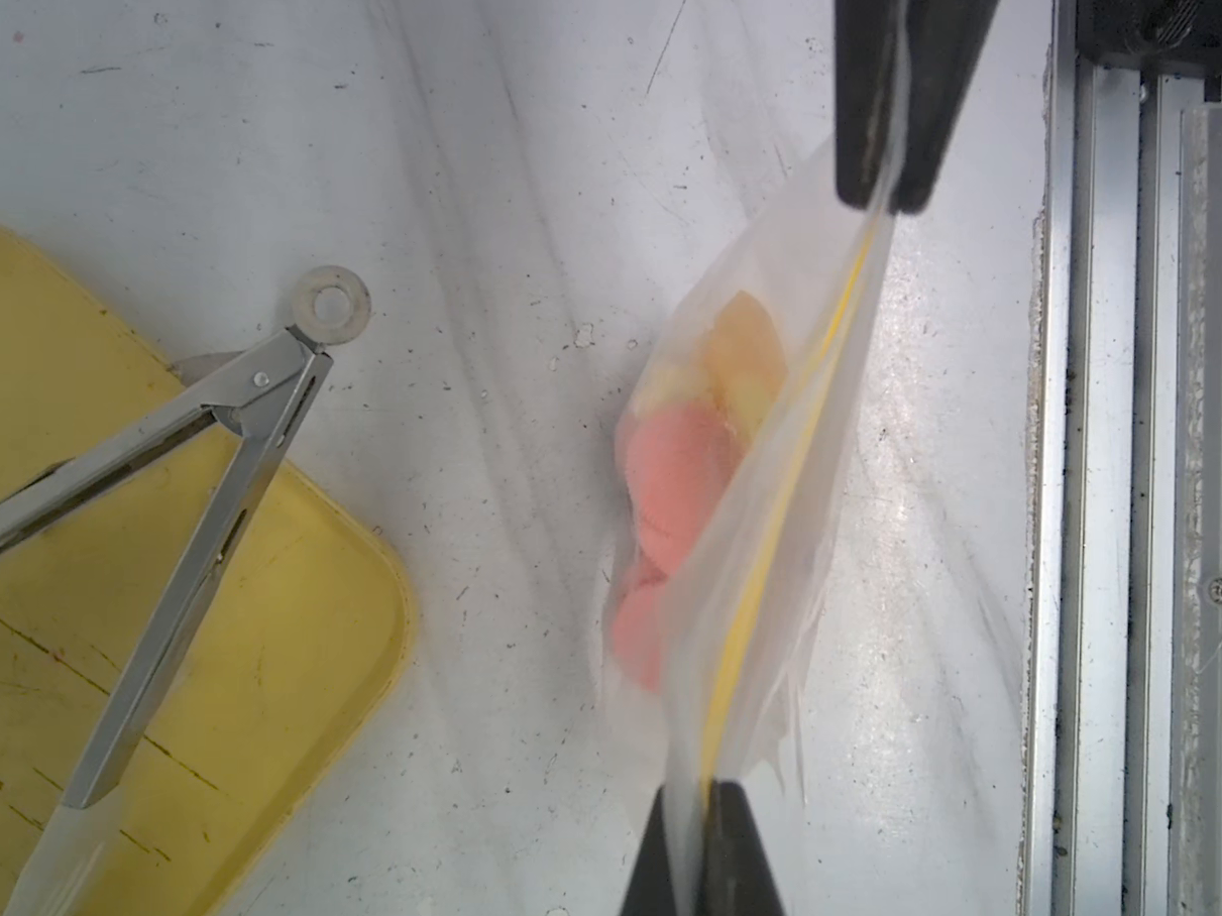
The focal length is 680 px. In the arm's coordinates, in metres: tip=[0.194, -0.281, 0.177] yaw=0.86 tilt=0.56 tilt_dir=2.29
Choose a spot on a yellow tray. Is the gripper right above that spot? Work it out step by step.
Yellow tray: pixel (265, 620)
Spot straight below the gripper: (650, 610)
Gap right in the image ≈ -0.135 m
Gap up in the image ≈ 0.000 m
Image right, in the arm's axes = (cos(yaw), sin(yaw)) = (cos(0.86), sin(0.86)) = (0.652, 0.758)
Image up, in the arm's axes = (-sin(yaw), cos(yaw)) = (-0.758, 0.652)
Move = gap right * image right + gap up * image up = -0.135 * (0.652, 0.758) + 0.000 * (-0.758, 0.652) = (-0.088, -0.102) m
Target = tip + move = (0.194, -0.281) + (-0.088, -0.102) = (0.106, -0.383) m
Length of the move = sqrt((-0.088)^2 + (-0.102)^2) = 0.135 m
Lined up (within 0.02 m)? 0.135 >= 0.02, so no
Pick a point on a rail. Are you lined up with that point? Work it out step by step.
Rail: pixel (1103, 449)
Spot straight below the gripper: (650, 610)
Gap right in the image ≈ 0.182 m
Gap up in the image ≈ 0.057 m
Image right, in the arm's axes = (cos(yaw), sin(yaw)) = (cos(0.86), sin(0.86)) = (0.652, 0.758)
Image up, in the arm's axes = (-sin(yaw), cos(yaw)) = (-0.758, 0.652)
Move = gap right * image right + gap up * image up = 0.182 * (0.652, 0.758) + 0.057 * (-0.758, 0.652) = (0.075, 0.175) m
Target = tip + move = (0.194, -0.281) + (0.075, 0.175) = (0.269, -0.106) m
Length of the move = sqrt(0.075^2 + 0.175^2) = 0.190 m
Lined up (within 0.02 m)? 0.190 >= 0.02, so no
